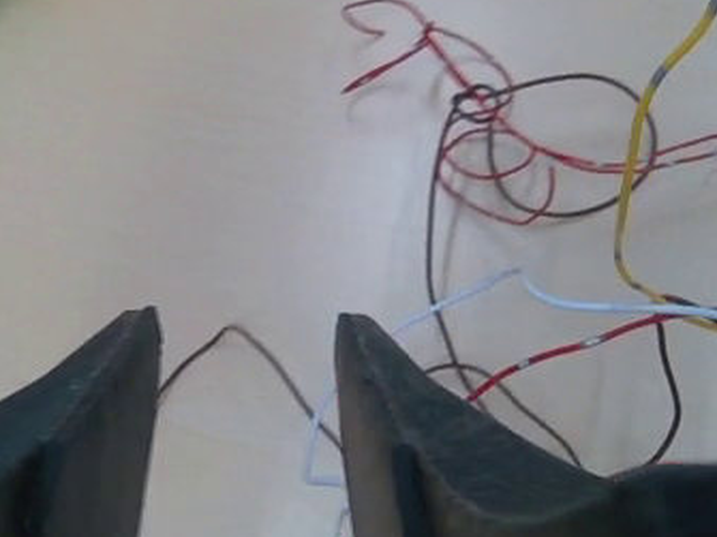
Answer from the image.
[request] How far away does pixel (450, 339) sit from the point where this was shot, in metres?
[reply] That's 0.311 m.
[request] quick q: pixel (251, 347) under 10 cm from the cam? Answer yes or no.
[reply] No
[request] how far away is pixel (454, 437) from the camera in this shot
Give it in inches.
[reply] About 3.6 in.
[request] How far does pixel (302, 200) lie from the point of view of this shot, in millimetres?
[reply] About 330 mm from the camera.
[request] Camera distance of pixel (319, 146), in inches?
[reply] It's roughly 13.1 in from the lens.
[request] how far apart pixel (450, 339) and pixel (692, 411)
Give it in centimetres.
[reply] It's about 8.4 cm.
